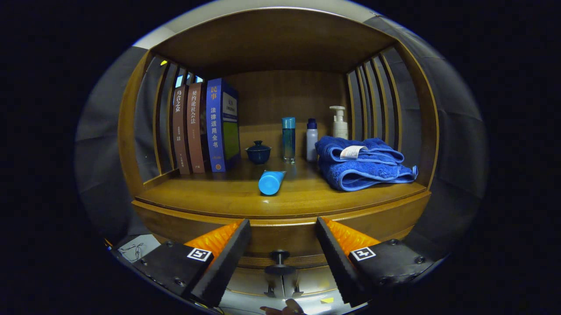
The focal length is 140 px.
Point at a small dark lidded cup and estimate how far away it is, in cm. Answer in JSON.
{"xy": [258, 152], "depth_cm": 35.7}
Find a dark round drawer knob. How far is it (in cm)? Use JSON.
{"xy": [279, 258], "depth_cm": 13.4}
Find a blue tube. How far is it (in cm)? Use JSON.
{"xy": [271, 181], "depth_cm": 19.4}
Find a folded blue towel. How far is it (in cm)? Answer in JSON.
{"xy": [361, 163], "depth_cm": 19.4}
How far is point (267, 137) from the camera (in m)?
0.47
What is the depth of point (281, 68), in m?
0.39
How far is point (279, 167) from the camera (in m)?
0.34
